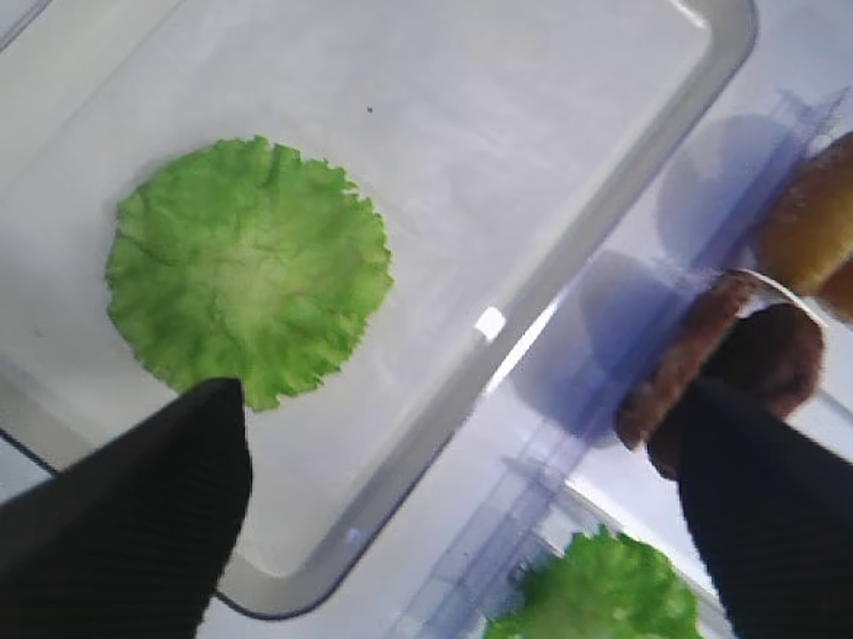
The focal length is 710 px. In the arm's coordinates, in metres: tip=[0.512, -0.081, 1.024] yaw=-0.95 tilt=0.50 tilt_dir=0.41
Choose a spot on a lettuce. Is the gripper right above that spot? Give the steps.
Lettuce: pixel (248, 264)
Where the gripper would land: (413, 371)
Gap right in the image: about -0.071 m
Gap up in the image: about 0.046 m
Image right, in the arm's axes = (cos(yaw), sin(yaw)) = (cos(-0.95), sin(-0.95)) = (0.582, -0.813)
Image up, in the arm's axes = (-sin(yaw), cos(yaw)) = (0.813, 0.582)
Move = gap right * image right + gap up * image up = -0.071 * (0.582, -0.813) + 0.046 * (0.813, 0.582) = (-0.004, 0.084) m
Goal = tip + move = (0.512, -0.081) + (-0.004, 0.084) = (0.508, 0.003) m
Length of the move = sqrt((-0.004)^2 + 0.084^2) = 0.084 m
Lined up (within 0.02 m)? 0.084 >= 0.02, so no
